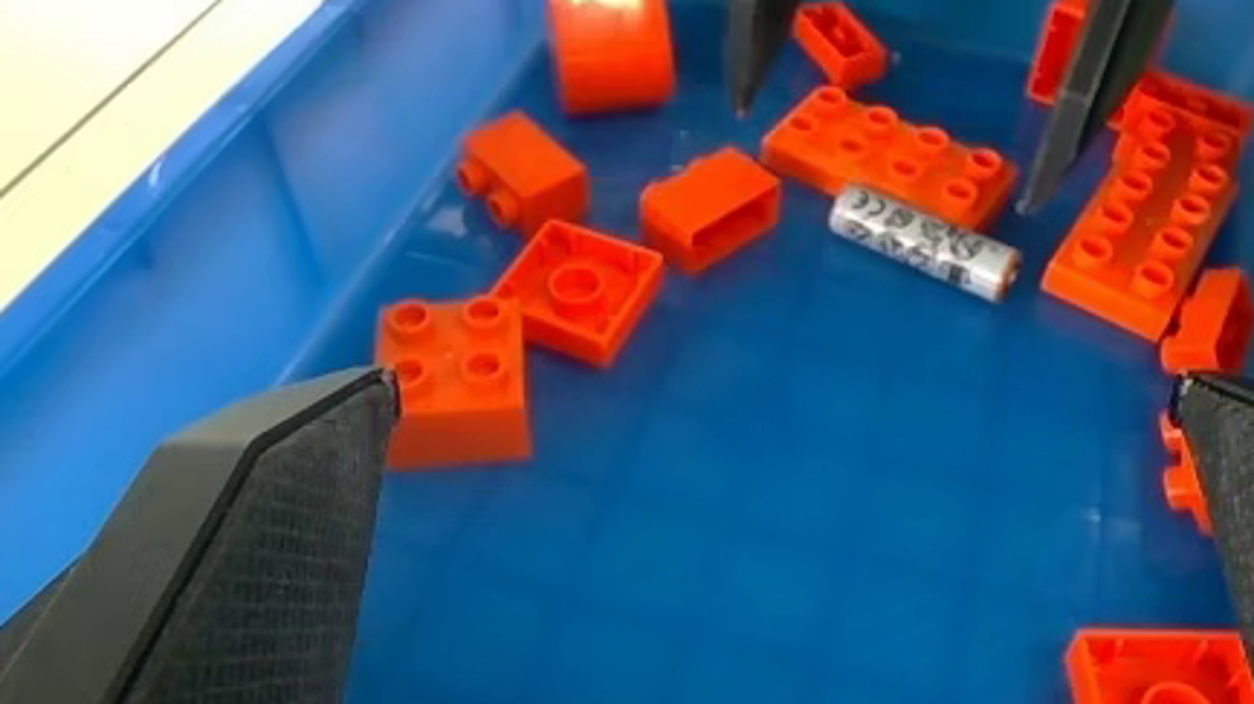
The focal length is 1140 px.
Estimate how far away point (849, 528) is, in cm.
22.4
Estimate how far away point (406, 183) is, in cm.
27.6
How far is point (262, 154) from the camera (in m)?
0.224
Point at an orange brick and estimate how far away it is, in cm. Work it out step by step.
Position in the image: (456, 352)
Opposite edges: (447, 305), (459, 464)
Span in pixels = √((459 - 447)² + (464 - 305)²) = 159 px
True span ≈ 3.3 cm
Depth = focal length × true span / span in pixels = 1140 × 3.3 / 159 = 23.7 cm
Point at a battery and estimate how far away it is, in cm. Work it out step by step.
Position in the image: (962, 259)
Opposite edges: (836, 205), (1012, 279)
Span in pixels = √((1012 - 836)² + (279 - 205)²) = 191 px
True span ≈ 4.4 cm
Depth = focal length × true span / span in pixels = 1140 × 4.4 / 191 = 26.3 cm
